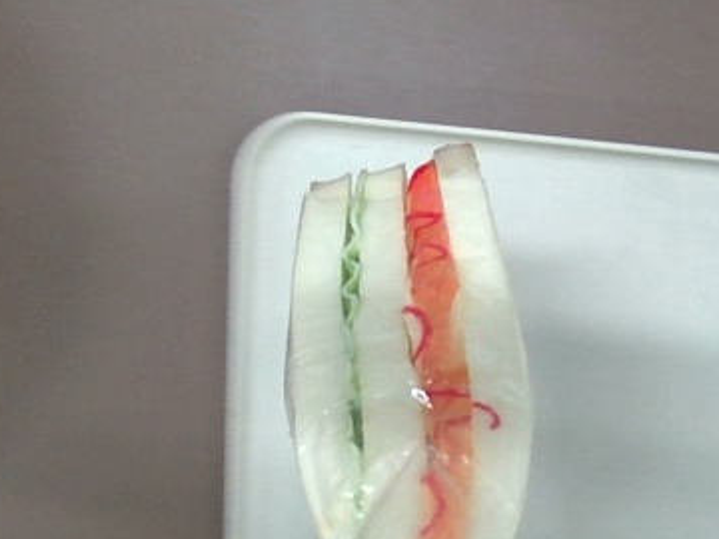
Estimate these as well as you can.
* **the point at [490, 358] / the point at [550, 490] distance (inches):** 10
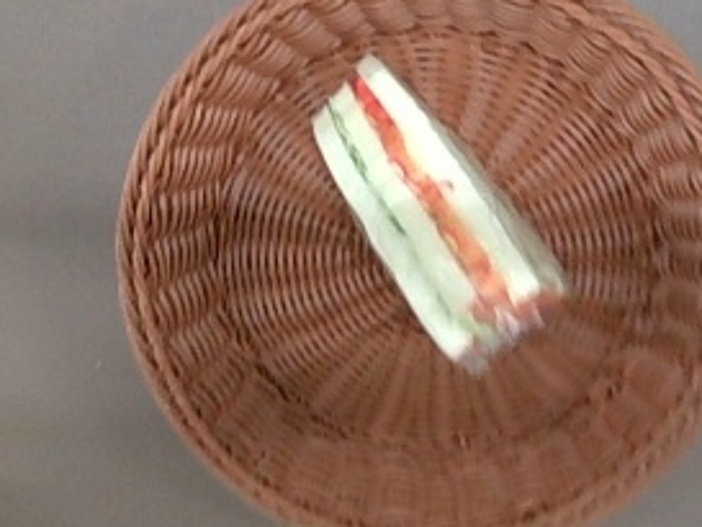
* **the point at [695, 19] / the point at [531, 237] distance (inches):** 6
